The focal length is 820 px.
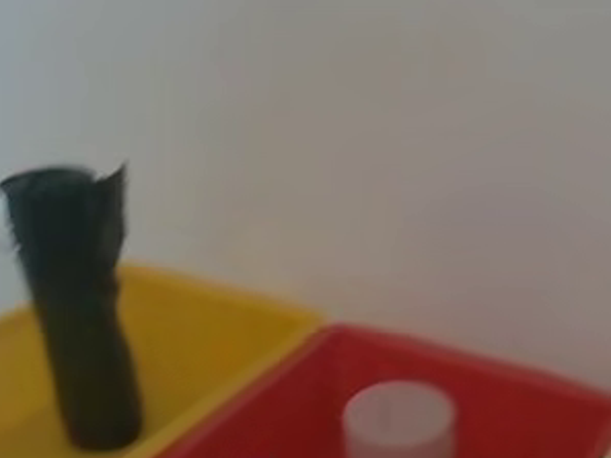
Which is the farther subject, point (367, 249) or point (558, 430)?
point (367, 249)

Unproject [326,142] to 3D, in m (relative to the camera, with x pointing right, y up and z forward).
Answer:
(0.014, 0.053, 0.512)

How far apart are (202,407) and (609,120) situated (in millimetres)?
252

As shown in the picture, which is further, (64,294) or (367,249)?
(367,249)

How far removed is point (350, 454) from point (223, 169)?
268 millimetres

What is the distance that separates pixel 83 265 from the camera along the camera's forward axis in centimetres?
42.3

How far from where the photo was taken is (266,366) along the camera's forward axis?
420mm

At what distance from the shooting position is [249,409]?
1.299 ft

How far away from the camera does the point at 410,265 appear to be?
0.507 meters

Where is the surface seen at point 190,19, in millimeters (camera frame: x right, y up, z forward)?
(-71, 132, 540)

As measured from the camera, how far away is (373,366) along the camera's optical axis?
44.0 centimetres

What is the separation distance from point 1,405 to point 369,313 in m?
0.230

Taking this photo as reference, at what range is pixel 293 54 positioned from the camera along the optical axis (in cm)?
50.5

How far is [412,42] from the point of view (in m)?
0.460

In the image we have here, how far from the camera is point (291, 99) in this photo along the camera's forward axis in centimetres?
51.6

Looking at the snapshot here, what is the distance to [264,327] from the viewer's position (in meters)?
0.480

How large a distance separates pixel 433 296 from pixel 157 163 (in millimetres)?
224

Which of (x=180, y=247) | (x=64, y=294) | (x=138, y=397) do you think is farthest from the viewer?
(x=180, y=247)

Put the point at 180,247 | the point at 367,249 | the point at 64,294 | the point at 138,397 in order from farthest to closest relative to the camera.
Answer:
the point at 180,247 > the point at 367,249 > the point at 138,397 > the point at 64,294

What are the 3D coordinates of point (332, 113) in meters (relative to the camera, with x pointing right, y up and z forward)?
(0.017, 0.069, 0.503)

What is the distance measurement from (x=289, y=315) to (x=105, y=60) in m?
0.243

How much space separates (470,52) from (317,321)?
171 mm

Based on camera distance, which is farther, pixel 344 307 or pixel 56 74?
pixel 56 74
